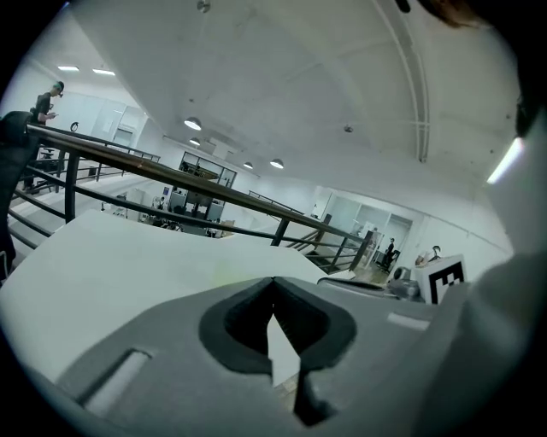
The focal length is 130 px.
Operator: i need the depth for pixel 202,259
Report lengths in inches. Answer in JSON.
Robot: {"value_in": 17.3}
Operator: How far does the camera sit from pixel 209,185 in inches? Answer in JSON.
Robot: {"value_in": 24.5}
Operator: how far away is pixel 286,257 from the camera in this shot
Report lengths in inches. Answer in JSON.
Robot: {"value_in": 31.4}
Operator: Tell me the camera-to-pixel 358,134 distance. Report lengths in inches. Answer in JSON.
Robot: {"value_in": 109.2}
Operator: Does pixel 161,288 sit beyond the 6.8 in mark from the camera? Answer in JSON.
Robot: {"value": true}
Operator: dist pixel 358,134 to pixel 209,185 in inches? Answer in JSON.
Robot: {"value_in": 156.0}
